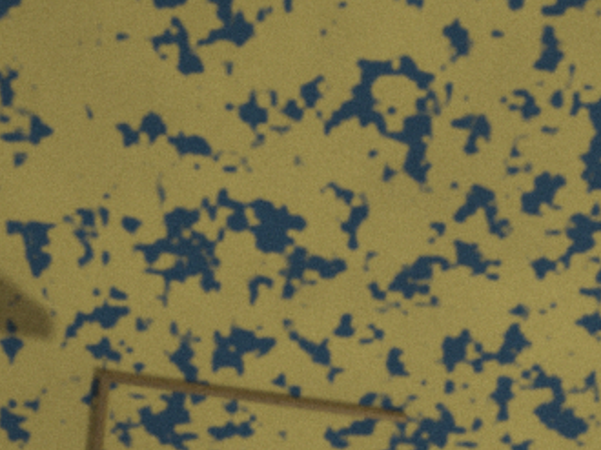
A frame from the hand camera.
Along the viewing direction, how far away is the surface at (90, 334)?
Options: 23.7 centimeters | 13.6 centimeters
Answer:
23.7 centimeters
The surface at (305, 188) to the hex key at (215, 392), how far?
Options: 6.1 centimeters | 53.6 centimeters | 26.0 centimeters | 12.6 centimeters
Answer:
6.1 centimeters
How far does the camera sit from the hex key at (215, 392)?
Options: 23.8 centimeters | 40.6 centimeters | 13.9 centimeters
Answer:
23.8 centimeters
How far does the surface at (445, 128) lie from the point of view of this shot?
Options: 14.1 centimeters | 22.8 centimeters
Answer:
22.8 centimeters
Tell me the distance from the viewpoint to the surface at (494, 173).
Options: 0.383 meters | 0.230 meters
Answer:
0.230 meters
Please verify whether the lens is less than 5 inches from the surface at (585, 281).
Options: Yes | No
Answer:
No
